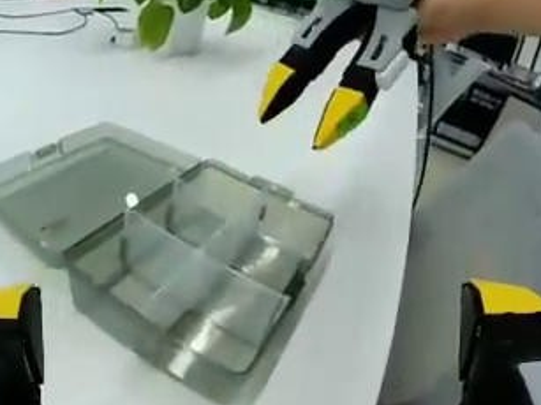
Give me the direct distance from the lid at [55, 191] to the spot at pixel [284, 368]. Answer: 20.4 centimetres
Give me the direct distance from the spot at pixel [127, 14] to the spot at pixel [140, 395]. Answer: 101.9 centimetres
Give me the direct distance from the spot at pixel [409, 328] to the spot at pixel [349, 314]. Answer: 5.9 centimetres
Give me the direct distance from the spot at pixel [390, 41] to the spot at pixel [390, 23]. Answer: 1.7 centimetres
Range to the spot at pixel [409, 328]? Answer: 28.0 centimetres
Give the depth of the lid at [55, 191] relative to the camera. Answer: 24.8 centimetres
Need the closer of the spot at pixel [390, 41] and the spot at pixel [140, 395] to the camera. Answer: The spot at pixel [140, 395]
